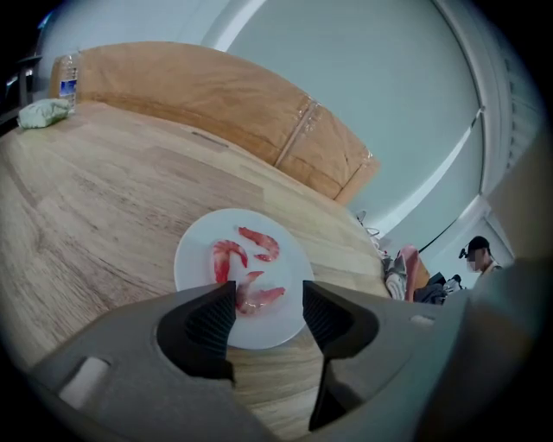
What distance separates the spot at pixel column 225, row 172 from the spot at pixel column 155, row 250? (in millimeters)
~197 mm
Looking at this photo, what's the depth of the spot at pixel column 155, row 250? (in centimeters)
~9.4 cm
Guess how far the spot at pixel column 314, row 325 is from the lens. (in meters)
~0.076 m
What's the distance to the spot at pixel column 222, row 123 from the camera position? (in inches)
~14.1 in
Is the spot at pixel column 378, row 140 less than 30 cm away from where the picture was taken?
nope
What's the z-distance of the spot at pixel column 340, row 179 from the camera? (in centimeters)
~52.7 cm
